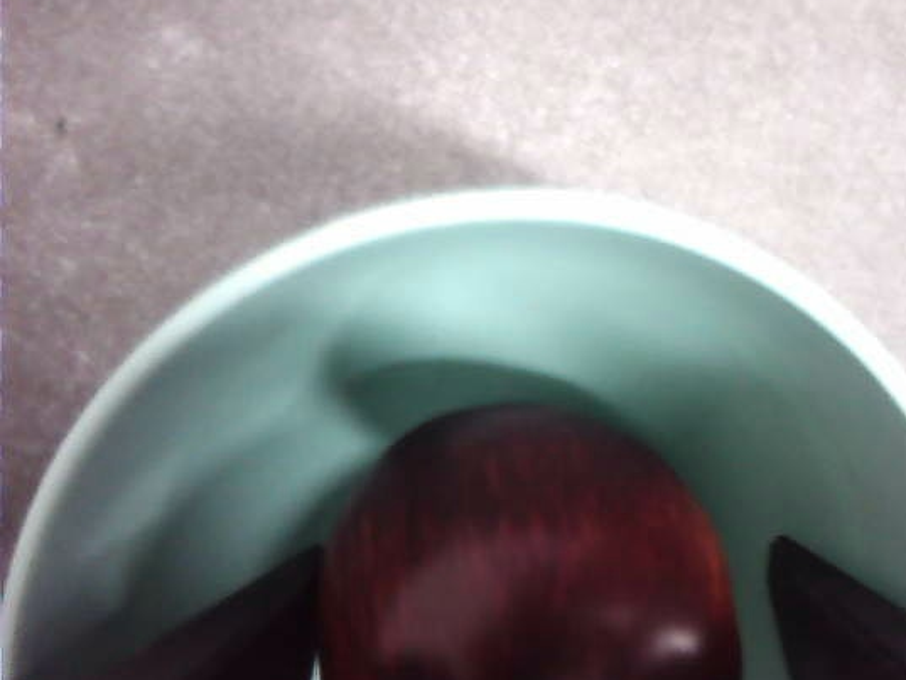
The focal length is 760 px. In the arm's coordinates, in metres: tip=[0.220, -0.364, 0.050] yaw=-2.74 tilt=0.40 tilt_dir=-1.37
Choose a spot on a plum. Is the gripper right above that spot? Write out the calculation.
Plum: at (532, 599)
Spot straight below the gripper: (558, 563)
Offset right in the picture ≈ -0.006 m
Offset up in the picture ≈ 0.004 m
Picture right, in the arm's axes = (cos(yaw), sin(yaw)) = (cos(-2.74), sin(-2.74)) = (-0.920, -0.391)
Picture up, in the arm's axes = (-sin(yaw), cos(yaw)) = (0.391, -0.920)
Move = offset right * picture right + offset up * picture up = -0.006 * (-0.920, -0.391) + 0.004 * (0.391, -0.920) = (0.007, -0.001) m
Goal = tip + move = (0.220, -0.364) + (0.007, -0.001) = (0.227, -0.365) m
Distance to move = sqrt(0.007^2 + (-0.001)^2) = 0.007 m
Lined up (within 0.02 m)? 0.007 < 0.02, so yes
